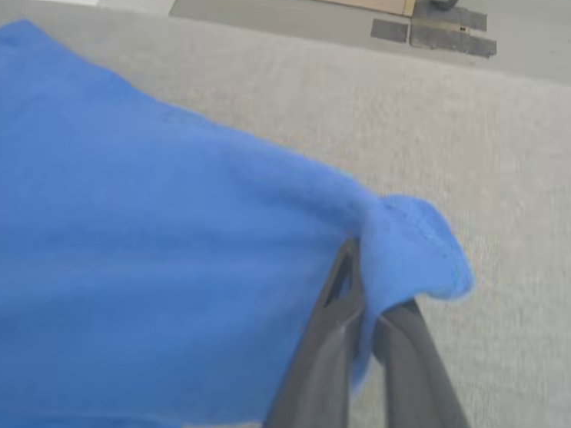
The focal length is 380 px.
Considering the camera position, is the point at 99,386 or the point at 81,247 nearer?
the point at 99,386

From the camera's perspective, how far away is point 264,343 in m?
0.177

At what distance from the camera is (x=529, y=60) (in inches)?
26.71

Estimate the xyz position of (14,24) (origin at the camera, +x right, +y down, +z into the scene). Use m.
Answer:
(-0.193, -0.136, 0.300)

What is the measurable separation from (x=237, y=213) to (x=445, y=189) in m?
0.122

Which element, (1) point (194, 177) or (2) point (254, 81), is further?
(2) point (254, 81)

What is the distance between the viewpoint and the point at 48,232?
0.217m

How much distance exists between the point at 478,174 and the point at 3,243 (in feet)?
0.876

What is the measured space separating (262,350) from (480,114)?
0.203m

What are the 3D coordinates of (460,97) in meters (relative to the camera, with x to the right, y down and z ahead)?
(0.122, -0.082, 0.248)

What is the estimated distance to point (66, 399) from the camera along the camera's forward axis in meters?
0.182

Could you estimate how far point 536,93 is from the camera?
0.247m

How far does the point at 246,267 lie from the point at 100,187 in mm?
95

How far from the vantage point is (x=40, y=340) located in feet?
0.628

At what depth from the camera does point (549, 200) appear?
0.210m

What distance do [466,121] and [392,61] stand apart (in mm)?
72

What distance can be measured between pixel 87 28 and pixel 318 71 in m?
0.169

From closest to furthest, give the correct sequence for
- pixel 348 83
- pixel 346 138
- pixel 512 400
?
pixel 512 400
pixel 346 138
pixel 348 83

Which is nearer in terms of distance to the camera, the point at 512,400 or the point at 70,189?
the point at 512,400

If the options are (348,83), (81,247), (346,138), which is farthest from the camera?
(348,83)

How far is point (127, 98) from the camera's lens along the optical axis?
259mm

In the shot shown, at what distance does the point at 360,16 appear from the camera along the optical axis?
745 mm

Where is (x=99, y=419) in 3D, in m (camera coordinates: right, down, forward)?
(-0.083, 0.093, 0.185)
